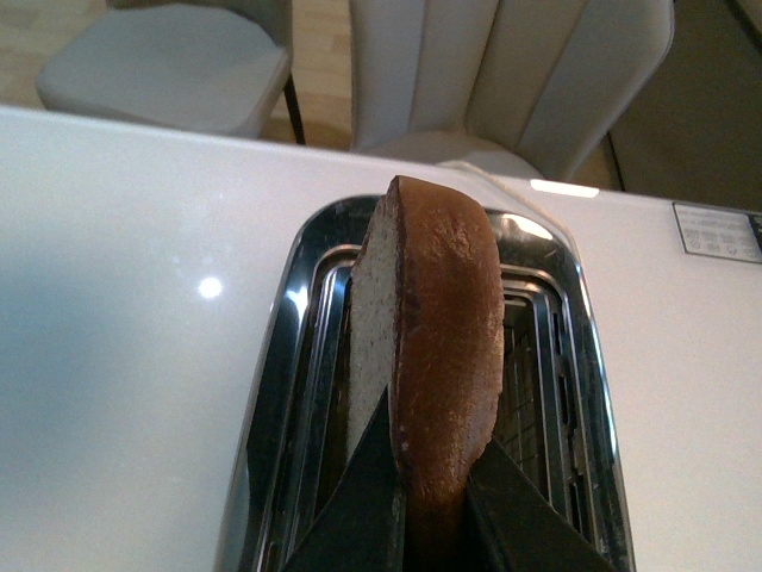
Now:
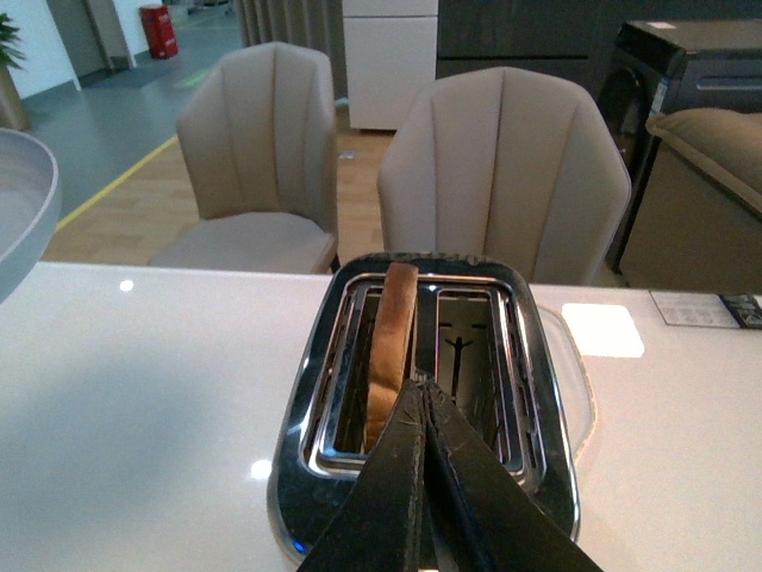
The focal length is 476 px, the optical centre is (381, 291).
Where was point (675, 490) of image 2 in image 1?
[664, 468]
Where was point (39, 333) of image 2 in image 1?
out of view
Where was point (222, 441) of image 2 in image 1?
[144, 393]
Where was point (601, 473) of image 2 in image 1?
hidden
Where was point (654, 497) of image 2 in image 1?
[641, 477]
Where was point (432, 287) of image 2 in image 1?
hidden
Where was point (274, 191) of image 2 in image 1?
out of view
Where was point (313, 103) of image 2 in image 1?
out of view
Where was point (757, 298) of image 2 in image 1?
out of view
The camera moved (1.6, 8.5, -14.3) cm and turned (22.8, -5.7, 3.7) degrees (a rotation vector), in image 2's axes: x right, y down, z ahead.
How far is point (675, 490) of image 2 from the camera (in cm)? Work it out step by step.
Match in image 1: (664, 468)
Lens distortion: small
Without the rotation = (664, 468) rotated by (-22.8, 5.7, -3.7) degrees = (853, 737)
Disparity in y = 737 - 490 = 247 px
Pixels from centre = 737 - 291 = 446 px
Depth = (focal length × move down - pixels from centre × move ahead) / disparity = (476 × 8.5 - 446 × (-14.3)) / 247 = (4046 - (-6377.8)) / 247 = 10423.8 / 247 = 42.2 cm
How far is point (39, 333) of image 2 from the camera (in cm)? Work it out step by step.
Match in image 1: out of view, so can't triangulate
Depth by eye ≈ 61.1 cm
